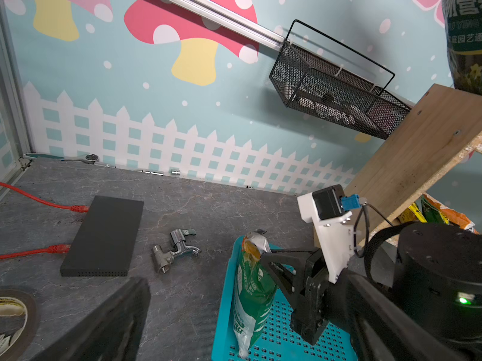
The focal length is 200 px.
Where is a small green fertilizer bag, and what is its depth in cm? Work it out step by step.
Position in the image: (251, 294)
Edges: (233, 293), (273, 298)
Apparent size = sqrt((273 - 233)**2 + (298 - 293)**2) = 40 px
Actual size ~ 6.2 cm
Distance = focal length * actual size / apparent size = 200 * 6.2 / 40 = 31.0 cm
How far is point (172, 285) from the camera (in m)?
0.40
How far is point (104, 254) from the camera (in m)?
0.37
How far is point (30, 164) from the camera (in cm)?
47.8
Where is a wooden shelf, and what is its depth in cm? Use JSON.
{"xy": [413, 149], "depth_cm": 42.8}
